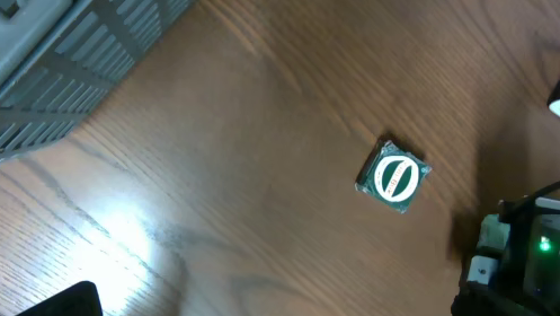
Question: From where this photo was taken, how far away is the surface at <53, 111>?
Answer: ~24.1 cm

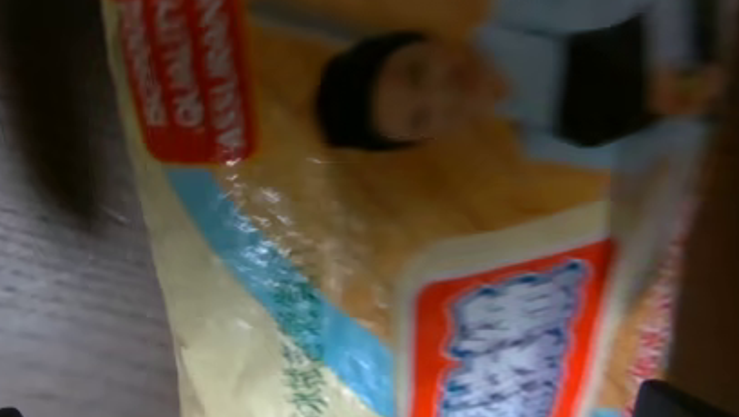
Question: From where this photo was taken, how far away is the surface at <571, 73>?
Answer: ~9.5 cm

